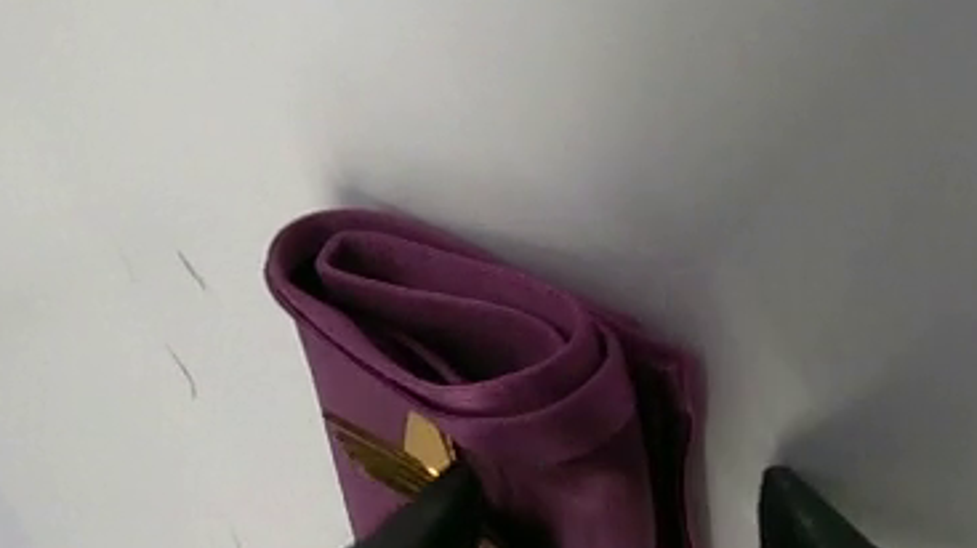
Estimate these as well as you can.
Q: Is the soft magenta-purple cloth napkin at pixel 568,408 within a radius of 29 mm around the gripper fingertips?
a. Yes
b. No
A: a. Yes
